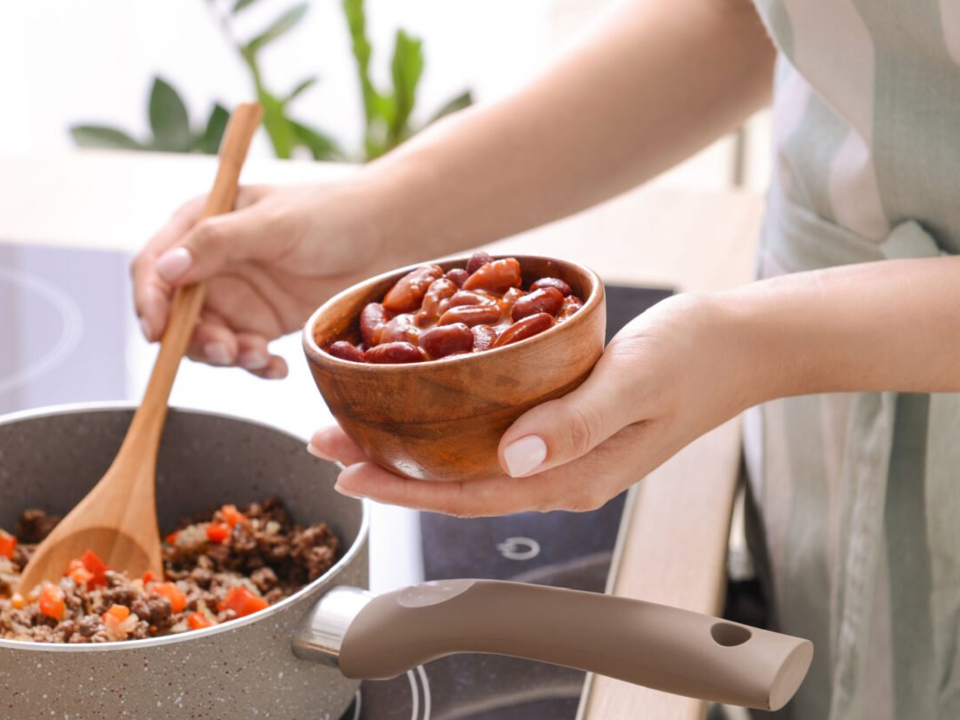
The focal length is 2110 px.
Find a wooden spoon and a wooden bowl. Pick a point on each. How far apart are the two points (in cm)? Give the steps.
Wooden spoon: pixel (134, 463), depth ≈ 91.4 cm
Wooden bowl: pixel (453, 388), depth ≈ 73.2 cm
Gap in the image plane ≈ 13.0 cm
Depth gap = 91.4 - 73.2 = 18.2 cm
Total distance = √(gap in the image plane² + depth gap²) = √(13.0² + 18.2²) = 22.4 cm
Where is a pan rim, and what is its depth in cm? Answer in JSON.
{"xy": [62, 644], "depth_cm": 74.8}
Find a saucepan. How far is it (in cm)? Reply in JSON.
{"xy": [209, 670], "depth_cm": 76.0}
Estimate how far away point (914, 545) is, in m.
0.960
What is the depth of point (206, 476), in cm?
96.1
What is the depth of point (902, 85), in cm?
88.8
